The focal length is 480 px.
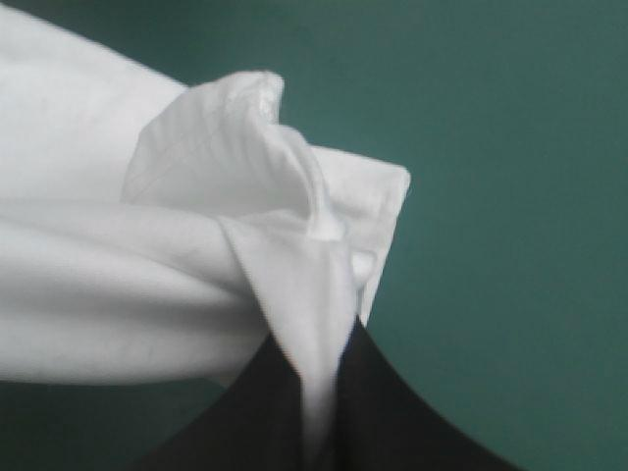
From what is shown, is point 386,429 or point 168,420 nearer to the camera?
point 386,429

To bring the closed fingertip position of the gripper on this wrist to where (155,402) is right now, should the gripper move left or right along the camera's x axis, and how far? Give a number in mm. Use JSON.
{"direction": "left", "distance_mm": 73}

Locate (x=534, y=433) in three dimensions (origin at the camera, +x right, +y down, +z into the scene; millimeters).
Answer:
(107, 106, 236)

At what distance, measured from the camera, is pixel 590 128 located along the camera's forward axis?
262mm

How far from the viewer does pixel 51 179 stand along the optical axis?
0.215 metres

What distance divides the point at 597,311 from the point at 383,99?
0.153m

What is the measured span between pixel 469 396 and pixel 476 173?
0.112 meters

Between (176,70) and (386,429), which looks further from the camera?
(176,70)

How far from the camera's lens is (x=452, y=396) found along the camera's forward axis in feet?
0.775

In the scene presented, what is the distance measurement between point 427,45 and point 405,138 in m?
0.054

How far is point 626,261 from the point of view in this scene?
0.252 metres

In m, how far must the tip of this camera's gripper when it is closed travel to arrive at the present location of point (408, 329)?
0.129

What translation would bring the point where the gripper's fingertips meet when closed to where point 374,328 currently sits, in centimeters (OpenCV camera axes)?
(2.9, 2.5, 11.6)

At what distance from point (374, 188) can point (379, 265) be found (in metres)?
0.038

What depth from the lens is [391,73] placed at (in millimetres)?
259

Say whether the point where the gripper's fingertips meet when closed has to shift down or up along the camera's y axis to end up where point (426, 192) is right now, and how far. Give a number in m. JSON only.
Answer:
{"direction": "up", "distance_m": 0.042}

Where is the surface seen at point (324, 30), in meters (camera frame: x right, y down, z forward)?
(0.006, -0.097, 0.259)

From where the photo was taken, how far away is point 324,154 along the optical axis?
243 millimetres

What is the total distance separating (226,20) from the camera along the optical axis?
0.256 meters

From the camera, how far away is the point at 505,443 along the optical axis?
0.769 feet

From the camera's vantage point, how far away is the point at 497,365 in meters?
0.240

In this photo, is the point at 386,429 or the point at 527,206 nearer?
the point at 386,429

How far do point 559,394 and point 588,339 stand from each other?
0.103 feet

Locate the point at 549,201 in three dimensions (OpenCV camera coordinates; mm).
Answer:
(123, -6, 254)

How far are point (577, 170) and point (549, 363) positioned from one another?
10.1 cm
